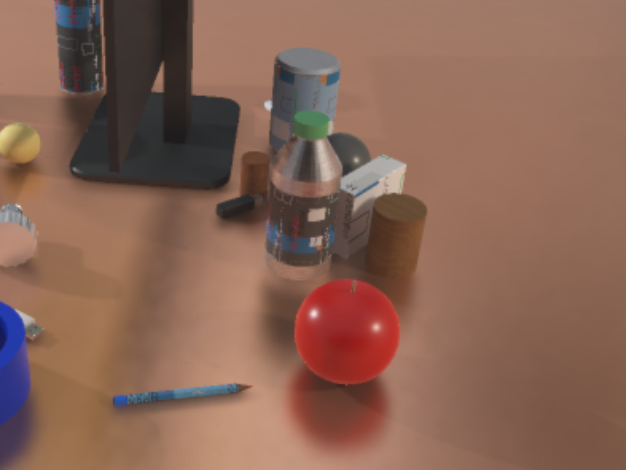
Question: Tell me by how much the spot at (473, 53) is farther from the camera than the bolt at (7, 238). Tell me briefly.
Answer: 587mm, approximately.

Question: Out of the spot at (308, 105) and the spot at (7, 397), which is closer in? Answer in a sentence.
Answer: Pretty sure it's the spot at (7, 397).

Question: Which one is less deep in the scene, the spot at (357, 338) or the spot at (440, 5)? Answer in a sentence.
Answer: The spot at (357, 338) is closest.

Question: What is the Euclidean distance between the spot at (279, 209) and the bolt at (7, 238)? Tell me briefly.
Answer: Best guess: 234mm.

